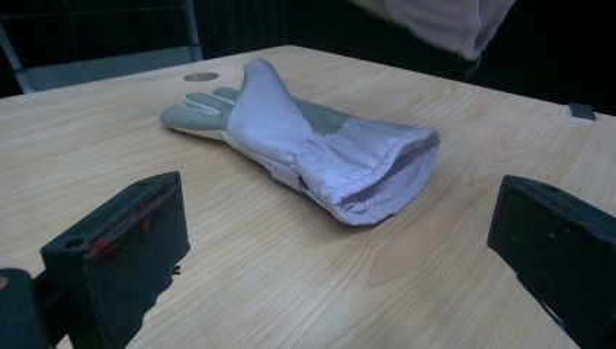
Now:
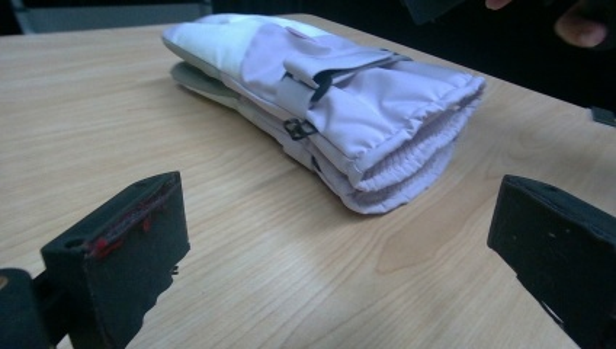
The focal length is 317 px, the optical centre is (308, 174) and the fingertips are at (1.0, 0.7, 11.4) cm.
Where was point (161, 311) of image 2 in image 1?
[160, 344]
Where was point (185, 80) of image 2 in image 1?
[173, 123]
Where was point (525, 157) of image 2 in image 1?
[507, 158]
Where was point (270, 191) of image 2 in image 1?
[262, 217]
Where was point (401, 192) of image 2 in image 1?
[389, 204]
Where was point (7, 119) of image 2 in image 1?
[8, 175]
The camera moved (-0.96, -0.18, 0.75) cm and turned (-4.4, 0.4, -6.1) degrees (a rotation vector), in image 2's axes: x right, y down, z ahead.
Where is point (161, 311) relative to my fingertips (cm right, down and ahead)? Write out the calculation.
In image 1: (160, 344)
Lens distortion: small
Without the rotation = (160, 344) rotated by (4.4, -0.4, 6.1) degrees = (147, 298)
Shift in x = 147 - 161 = -14 px
Pixels from centre = 147 - 308 = -161 px
Depth = (focal length · move right - pixels from centre · move ahead) / shift = (317 · (-0.96) - (-161) · 0.75) / (-14) = (-304.32 - (-120.75)) / (-14) = -183.57 / (-14) = 13.1 cm
Right of the camera = (x - centre x) · depth / focal length = (161 - 308) · 13.1 / 317 = -6.1 cm
Down from the camera = (y - centre y) · depth / focal length = (311 - 174) · 13.1 / 317 = 5.7 cm
From the fingertips = (right, down, depth) - fingertips = (-6.1, 5.7, 13.1) - (1.0, 0.7, 11.4) = (-7.1, 5.0, 1.7) cm
Between the fingers? no
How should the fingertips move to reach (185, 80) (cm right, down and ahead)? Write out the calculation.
In image 1: (173, 123)
Lens distortion: small
Without the rotation = (173, 123) rotated by (4.4, -0.4, 6.1) degrees = (176, 83)
Shift in x = 176 - 185 = -9 px, too small to triangulate
Depth by eye ≈ 27.8 cm
Right of the camera = (x - centre x) · depth / focal length = (185 - 308) · 27.8 / 317 = -10.8 cm
Down from the camera = (y - centre y) · depth / focal length = (80 - 174) · 27.8 / 317 = -8.2 cm
From the fingertips = (right, down, depth) - fingertips = (-10.8, -8.2, 27.8) - (1.0, 0.7, 11.4) = (-11.8, -8.9, 16.4) cm
Between the fingers? no
